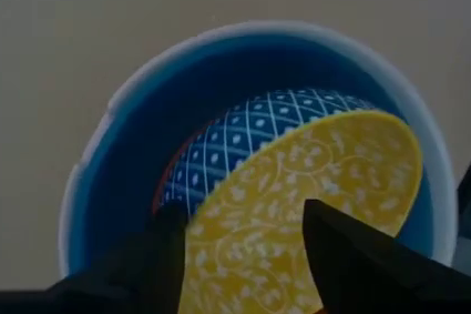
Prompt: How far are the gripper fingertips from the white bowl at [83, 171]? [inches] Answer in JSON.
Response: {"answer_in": 2.8}

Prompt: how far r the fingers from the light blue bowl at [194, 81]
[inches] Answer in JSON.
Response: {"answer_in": 3.1}

